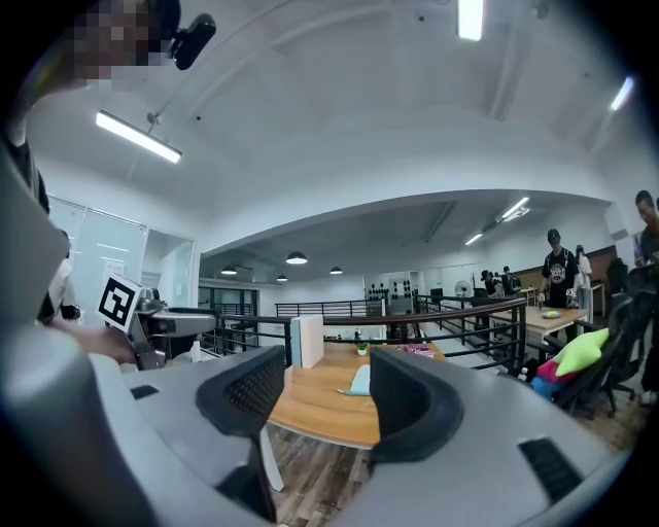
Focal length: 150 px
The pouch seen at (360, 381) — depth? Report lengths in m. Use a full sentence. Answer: The distance from the camera to the pouch seen at (360, 381) is 0.66 m.
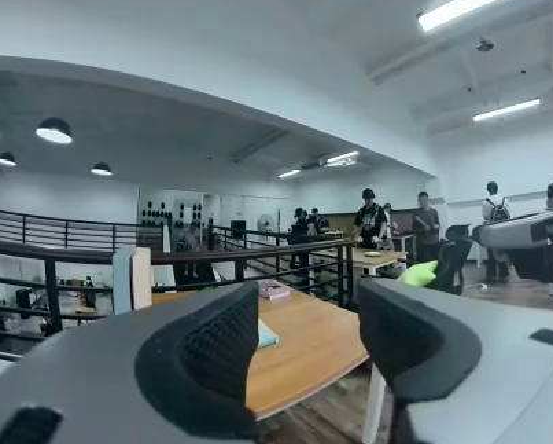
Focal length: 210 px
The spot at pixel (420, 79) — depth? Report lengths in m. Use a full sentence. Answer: The distance from the camera to the spot at pixel (420, 79) is 2.44 m.
